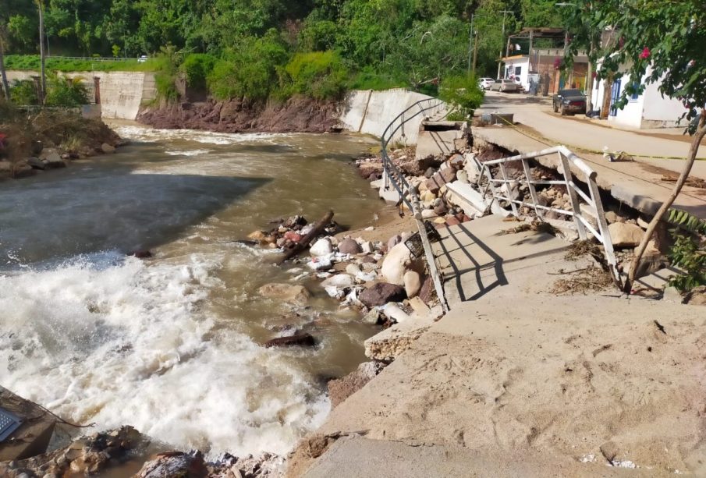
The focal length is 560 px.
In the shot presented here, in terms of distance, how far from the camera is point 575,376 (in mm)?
3787

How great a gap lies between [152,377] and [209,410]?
999mm

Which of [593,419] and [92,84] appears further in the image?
[92,84]

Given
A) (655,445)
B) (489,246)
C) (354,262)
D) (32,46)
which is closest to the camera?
(655,445)

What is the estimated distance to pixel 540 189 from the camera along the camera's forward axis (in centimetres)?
1036

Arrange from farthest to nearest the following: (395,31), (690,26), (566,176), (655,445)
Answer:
(395,31) → (566,176) → (690,26) → (655,445)

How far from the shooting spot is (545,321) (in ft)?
15.4

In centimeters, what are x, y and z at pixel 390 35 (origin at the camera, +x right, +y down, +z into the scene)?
(231, -1258, 3488)

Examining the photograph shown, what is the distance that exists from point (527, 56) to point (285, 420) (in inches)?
1802

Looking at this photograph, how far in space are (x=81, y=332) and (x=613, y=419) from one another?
627 centimetres

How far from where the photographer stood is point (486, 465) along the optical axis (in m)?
3.05

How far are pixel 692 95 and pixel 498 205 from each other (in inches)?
177

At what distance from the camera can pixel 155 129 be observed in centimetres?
3331

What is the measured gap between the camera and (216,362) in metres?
6.39

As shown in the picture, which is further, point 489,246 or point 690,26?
point 489,246

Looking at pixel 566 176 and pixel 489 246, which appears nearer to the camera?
pixel 566 176

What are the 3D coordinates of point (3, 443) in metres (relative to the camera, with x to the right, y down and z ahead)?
(-2.77, 1.62, 4.48)

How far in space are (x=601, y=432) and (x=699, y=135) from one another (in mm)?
3177

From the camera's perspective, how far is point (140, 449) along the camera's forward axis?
496cm

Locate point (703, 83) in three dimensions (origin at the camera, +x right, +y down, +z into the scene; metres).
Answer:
(3.27, -1.45, 5.27)

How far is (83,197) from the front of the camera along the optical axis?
14672 millimetres

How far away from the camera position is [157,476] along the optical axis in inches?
168

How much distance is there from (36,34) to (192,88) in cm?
3053
